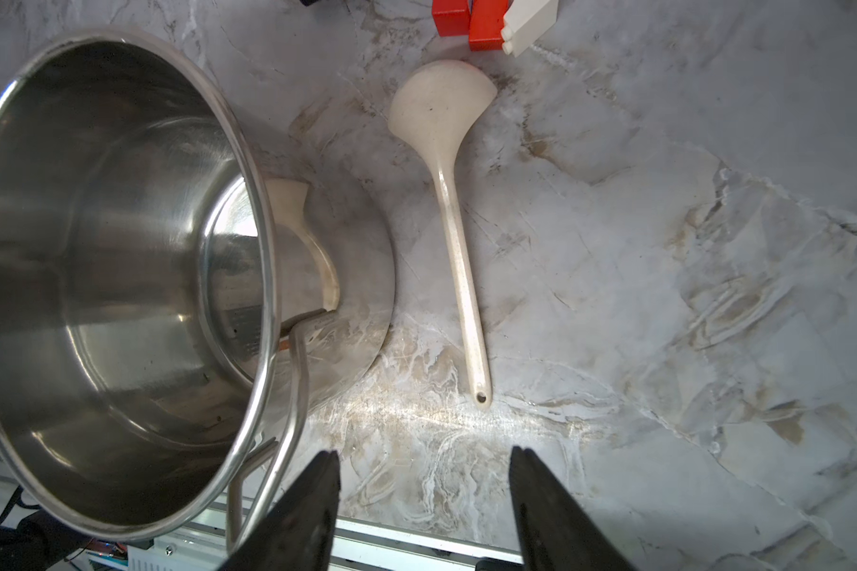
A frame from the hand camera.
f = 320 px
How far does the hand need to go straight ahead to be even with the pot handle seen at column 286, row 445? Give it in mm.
around 33 mm
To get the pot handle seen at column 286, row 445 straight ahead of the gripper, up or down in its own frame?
down
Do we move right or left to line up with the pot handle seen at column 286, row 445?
left
